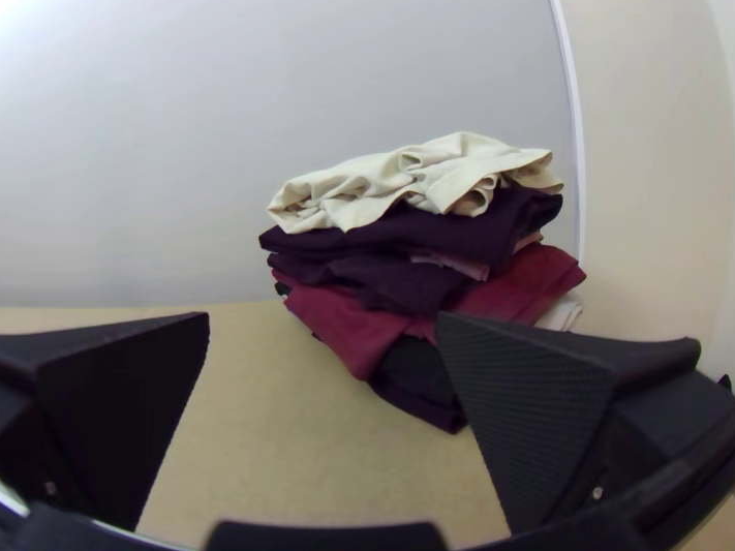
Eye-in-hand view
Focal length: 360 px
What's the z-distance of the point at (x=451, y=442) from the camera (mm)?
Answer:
approximately 250 millimetres
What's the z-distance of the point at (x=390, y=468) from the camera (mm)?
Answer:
approximately 233 millimetres
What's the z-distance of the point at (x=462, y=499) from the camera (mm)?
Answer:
approximately 197 millimetres
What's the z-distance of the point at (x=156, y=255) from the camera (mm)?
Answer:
approximately 590 millimetres
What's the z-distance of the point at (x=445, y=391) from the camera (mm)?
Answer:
approximately 255 millimetres
